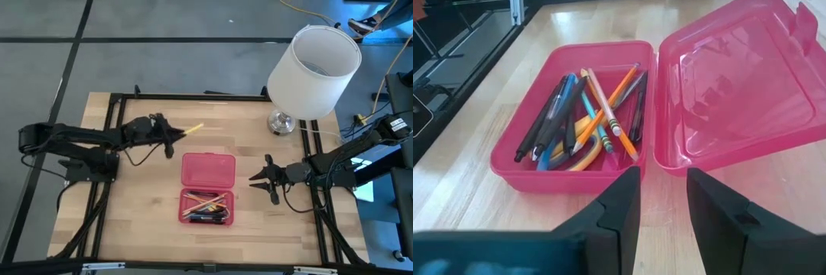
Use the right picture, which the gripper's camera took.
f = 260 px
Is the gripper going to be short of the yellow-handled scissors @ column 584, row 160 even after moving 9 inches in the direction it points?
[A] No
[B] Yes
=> A
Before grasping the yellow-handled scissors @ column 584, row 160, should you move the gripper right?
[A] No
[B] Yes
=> A
